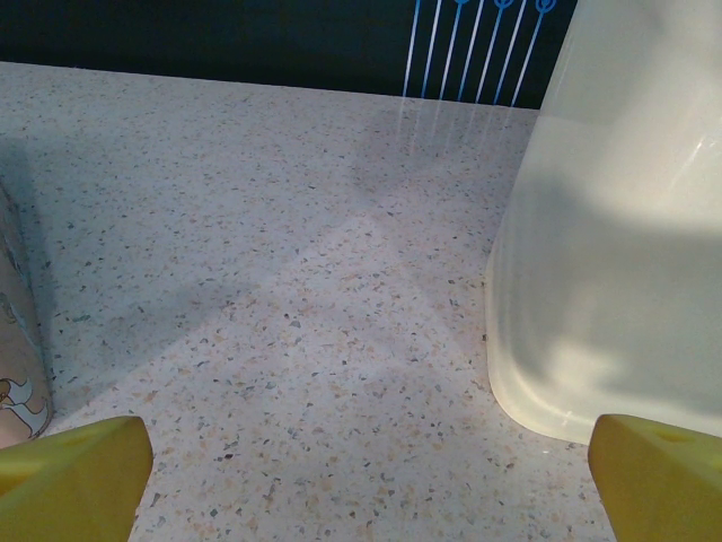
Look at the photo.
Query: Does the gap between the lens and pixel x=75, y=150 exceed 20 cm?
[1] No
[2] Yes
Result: [2]
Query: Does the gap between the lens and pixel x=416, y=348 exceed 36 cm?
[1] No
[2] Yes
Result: [1]
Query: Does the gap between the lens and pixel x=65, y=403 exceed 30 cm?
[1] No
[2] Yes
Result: [1]
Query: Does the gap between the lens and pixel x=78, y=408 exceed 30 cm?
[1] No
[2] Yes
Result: [1]
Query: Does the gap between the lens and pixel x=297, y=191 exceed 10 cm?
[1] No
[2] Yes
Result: [2]
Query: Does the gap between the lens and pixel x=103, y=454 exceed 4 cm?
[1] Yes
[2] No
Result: [1]
